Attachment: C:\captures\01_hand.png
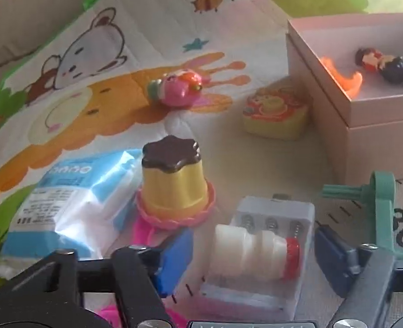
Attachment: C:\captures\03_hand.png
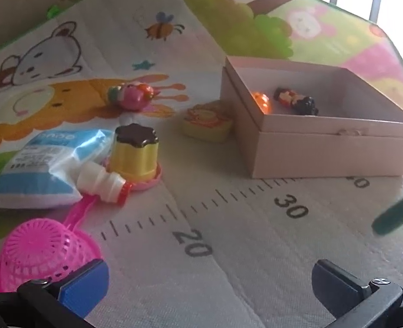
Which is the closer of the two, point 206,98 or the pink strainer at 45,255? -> the pink strainer at 45,255
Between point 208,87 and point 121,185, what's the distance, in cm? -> ~30.3 centimeters
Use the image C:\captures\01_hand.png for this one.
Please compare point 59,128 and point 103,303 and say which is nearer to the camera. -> point 103,303
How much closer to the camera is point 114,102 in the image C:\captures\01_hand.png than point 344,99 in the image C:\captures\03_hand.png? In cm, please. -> 7.3 centimeters
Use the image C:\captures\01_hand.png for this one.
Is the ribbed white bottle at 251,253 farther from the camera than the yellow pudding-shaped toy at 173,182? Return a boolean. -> false
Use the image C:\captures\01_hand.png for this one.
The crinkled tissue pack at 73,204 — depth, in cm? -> ~19.2 centimeters
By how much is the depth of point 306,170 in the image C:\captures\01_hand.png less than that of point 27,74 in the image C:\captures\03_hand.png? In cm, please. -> 39.9 centimeters
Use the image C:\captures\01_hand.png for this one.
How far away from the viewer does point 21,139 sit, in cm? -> ~38.9 centimeters
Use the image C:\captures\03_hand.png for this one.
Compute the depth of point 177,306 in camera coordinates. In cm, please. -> ~19.2 centimeters
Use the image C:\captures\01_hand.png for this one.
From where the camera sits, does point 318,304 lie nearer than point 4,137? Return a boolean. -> true
